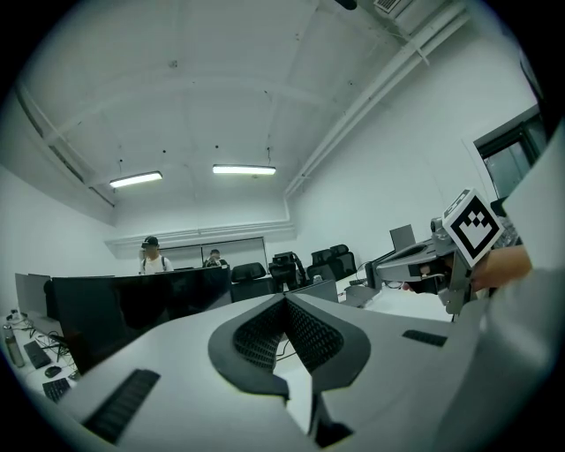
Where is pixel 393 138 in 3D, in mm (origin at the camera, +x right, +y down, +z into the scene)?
(1570, -1259, 1337)

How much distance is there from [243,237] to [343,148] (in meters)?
3.278

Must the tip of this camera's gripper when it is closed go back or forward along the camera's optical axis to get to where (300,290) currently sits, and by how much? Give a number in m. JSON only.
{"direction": "forward", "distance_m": 0.582}

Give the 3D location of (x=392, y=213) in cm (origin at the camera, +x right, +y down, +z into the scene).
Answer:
(156.5, -19.9, 156.4)

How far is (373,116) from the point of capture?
148.9cm

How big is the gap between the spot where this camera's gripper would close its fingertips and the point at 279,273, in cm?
253.5

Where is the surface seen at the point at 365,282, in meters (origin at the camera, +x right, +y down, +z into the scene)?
(0.815, 0.542, 1.111)

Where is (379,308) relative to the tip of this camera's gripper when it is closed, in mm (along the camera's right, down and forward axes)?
(605, 461, 541)

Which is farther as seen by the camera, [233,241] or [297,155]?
[233,241]

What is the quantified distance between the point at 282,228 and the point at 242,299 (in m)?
2.761

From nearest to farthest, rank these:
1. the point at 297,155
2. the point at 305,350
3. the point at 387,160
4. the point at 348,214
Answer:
the point at 305,350
the point at 387,160
the point at 348,214
the point at 297,155

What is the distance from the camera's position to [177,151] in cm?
206.4

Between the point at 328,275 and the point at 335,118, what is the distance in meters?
2.850

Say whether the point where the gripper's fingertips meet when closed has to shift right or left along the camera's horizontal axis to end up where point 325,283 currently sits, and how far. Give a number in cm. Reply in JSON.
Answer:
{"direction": "right", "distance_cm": 25.5}

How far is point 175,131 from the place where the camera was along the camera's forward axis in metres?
1.673

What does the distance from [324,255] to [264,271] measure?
817mm

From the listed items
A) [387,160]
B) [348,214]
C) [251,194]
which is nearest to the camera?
[387,160]

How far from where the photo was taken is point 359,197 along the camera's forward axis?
2041 millimetres

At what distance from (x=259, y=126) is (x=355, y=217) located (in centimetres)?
241.0

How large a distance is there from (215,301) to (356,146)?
2.728m

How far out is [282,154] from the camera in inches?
113.83

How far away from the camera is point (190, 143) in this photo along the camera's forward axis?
202.1 centimetres

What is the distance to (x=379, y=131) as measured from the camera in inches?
58.85

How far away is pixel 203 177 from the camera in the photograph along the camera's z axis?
9.568 ft

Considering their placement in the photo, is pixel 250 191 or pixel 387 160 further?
pixel 250 191

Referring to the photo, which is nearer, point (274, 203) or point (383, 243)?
point (383, 243)

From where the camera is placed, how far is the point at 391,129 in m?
1.315
